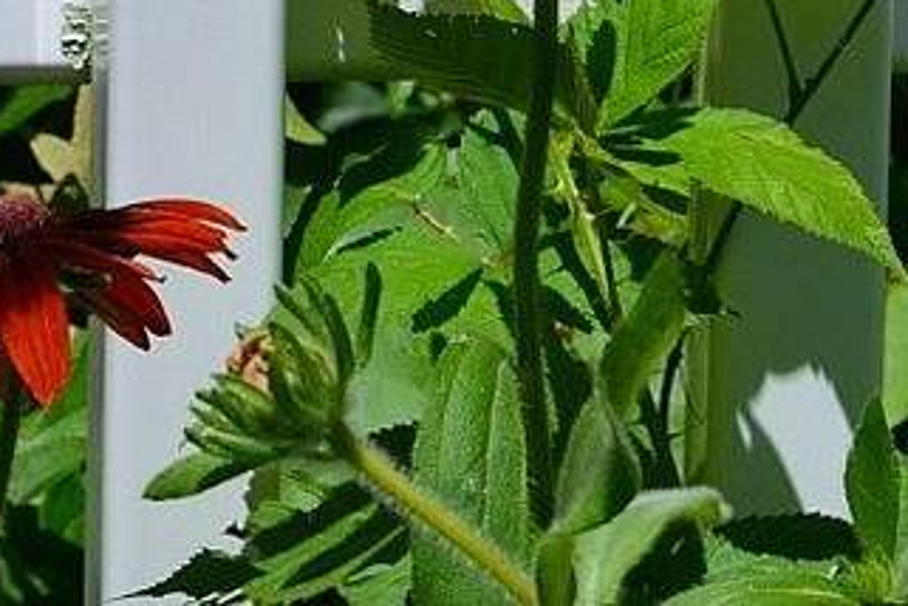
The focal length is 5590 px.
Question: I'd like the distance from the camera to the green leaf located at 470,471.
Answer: 105.3 cm from the camera.

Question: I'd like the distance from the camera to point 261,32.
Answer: 119.7 cm from the camera.

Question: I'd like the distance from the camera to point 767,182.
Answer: 112.7 cm from the camera.

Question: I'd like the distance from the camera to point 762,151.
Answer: 113.6 cm from the camera.

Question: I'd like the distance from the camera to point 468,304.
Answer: 115.2 cm from the camera.

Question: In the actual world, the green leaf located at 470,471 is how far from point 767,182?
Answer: 10.9 cm or so.

